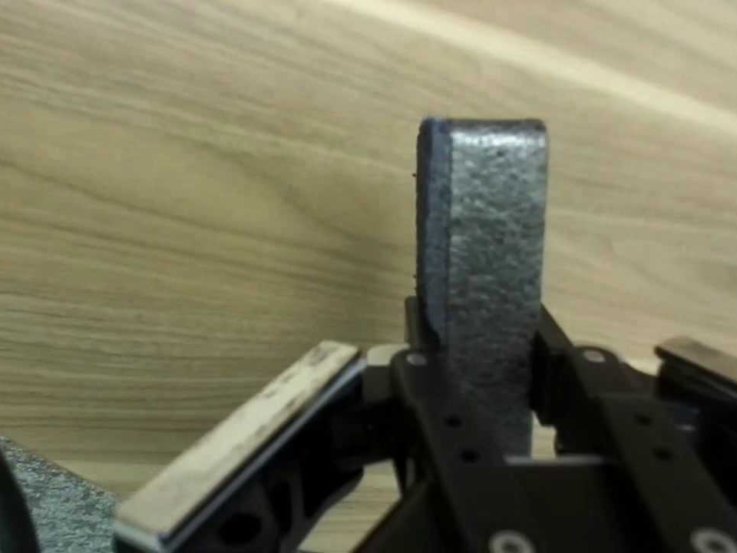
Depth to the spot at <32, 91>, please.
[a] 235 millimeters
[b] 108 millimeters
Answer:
[a] 235 millimeters
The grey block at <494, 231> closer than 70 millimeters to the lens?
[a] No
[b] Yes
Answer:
[a] No
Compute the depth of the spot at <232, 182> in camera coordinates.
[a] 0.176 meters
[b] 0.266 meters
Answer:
[b] 0.266 meters
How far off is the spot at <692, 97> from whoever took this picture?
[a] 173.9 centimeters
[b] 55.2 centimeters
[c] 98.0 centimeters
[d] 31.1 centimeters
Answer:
[d] 31.1 centimeters
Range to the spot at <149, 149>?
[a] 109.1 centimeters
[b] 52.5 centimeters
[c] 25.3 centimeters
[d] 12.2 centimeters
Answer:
[c] 25.3 centimeters
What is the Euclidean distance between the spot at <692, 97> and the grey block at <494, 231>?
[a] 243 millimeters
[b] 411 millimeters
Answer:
[a] 243 millimeters
